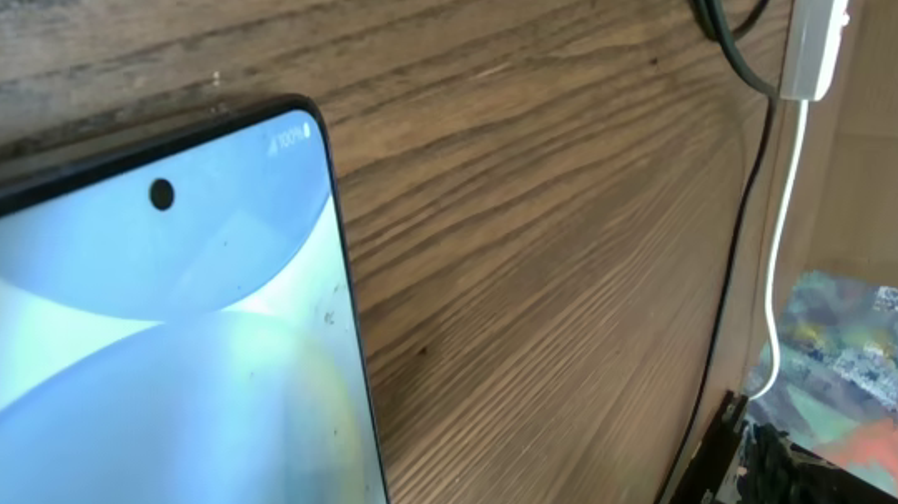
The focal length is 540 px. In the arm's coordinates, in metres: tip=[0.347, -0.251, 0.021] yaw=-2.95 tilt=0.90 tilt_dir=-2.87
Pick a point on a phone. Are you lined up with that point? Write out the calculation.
Phone: at (170, 446)
Going straight down, the gripper lands at: (374, 391)
Offset right in the picture: about -0.039 m
Offset up in the picture: about 0.014 m, ignoring height (the point only appears below the landing spot because of the viewpoint)
Picture right, in the arm's axes = (cos(yaw), sin(yaw)) = (cos(-2.95), sin(-2.95)) = (-0.982, -0.190)
Picture up, in the arm's axes = (-sin(yaw), cos(yaw)) = (0.190, -0.982)
Move = offset right * picture right + offset up * picture up = -0.039 * (-0.982, -0.190) + 0.014 * (0.190, -0.982) = (0.041, -0.006) m
Goal = tip + move = (0.347, -0.251) + (0.041, -0.006) = (0.388, -0.257) m
Distance to move = sqrt(0.041^2 + (-0.006)^2) = 0.041 m
Lined up (within 0.02 m)? 0.041 >= 0.02, so no
